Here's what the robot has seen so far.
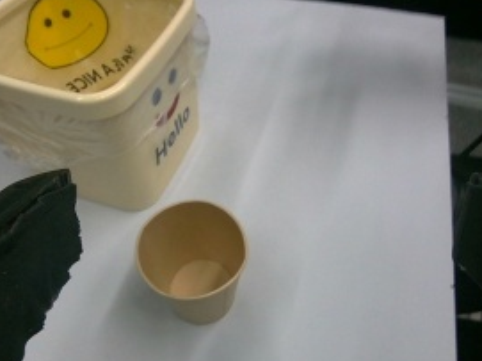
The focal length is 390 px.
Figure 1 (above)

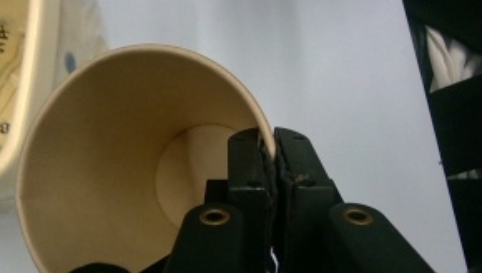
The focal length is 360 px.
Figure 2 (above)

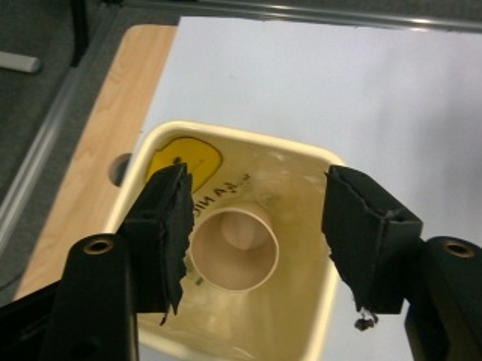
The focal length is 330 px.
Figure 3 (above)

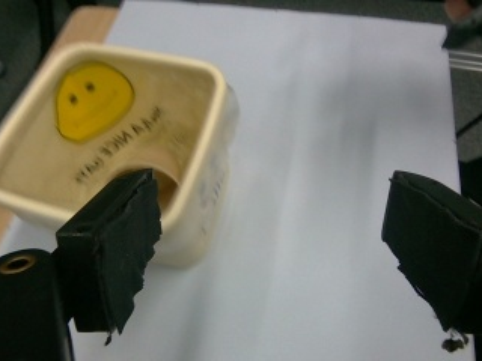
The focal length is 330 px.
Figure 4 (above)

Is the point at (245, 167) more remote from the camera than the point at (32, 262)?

yes

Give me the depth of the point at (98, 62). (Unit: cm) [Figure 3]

Roughly 132 cm from the viewpoint.

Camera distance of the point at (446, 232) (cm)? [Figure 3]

Roughly 34 cm.

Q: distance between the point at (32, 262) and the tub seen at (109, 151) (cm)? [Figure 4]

~31 cm

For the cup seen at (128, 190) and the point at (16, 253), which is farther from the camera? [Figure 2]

The point at (16, 253) is farther.

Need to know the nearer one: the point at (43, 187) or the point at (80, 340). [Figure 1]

That would be the point at (43, 187).

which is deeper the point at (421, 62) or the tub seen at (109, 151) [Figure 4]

The point at (421, 62), it's more distant.

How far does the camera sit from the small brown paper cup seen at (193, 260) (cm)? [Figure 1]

The camera is 33 cm from the small brown paper cup seen at (193, 260).

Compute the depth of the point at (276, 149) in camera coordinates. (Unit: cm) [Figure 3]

Close to 24 cm.

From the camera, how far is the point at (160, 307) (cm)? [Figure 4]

Roughly 33 cm.

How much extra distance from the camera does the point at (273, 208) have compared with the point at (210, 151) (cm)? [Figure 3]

The point at (273, 208) is farther by 5 cm.

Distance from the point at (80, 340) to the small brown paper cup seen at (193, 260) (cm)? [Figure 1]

About 11 cm, straight-line.

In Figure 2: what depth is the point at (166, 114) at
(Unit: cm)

Roughly 17 cm.

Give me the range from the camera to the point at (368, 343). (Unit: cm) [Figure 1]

Its depth is about 29 cm.

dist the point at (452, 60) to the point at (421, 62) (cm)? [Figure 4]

~104 cm

